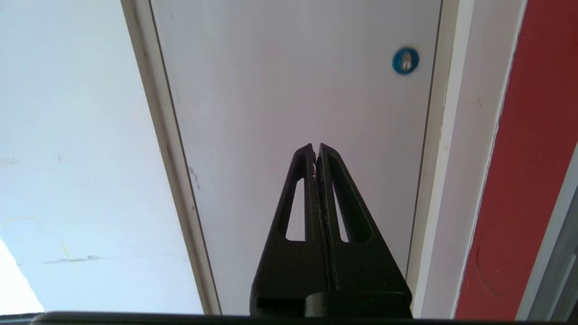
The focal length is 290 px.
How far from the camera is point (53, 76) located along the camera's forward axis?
52.2cm

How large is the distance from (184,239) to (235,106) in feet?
1.049

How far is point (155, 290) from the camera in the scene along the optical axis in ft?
2.381

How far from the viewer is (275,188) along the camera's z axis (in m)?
0.643

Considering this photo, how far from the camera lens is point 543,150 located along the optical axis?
45.2 centimetres

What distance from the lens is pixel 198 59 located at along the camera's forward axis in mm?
538

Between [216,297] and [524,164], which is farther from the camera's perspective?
[216,297]

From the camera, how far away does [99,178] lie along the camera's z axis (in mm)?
599

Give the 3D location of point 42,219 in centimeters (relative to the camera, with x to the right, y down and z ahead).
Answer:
(-52.3, 11.4, 64.1)

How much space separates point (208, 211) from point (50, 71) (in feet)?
1.265

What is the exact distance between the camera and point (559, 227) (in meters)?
0.435

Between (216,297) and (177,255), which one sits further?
(216,297)

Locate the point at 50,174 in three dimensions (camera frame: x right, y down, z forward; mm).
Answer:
(-473, 17, 598)

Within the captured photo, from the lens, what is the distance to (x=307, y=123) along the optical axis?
588 mm

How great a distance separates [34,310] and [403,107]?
3.698 feet

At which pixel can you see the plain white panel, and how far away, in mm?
[293, 81], 557 mm

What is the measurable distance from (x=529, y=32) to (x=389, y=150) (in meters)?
0.289

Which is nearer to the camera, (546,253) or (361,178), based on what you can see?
(546,253)
